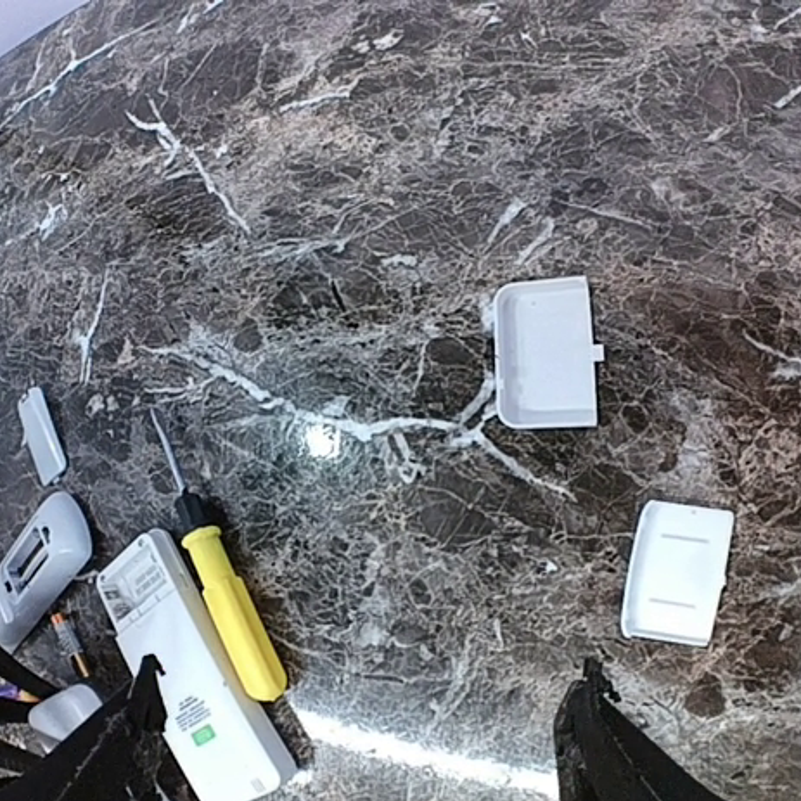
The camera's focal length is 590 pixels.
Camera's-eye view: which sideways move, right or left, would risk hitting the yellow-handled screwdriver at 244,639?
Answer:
Left
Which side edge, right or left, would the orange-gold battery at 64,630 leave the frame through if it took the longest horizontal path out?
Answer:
Right
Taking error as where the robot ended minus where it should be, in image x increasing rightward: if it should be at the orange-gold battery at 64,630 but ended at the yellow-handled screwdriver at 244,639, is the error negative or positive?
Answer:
Positive
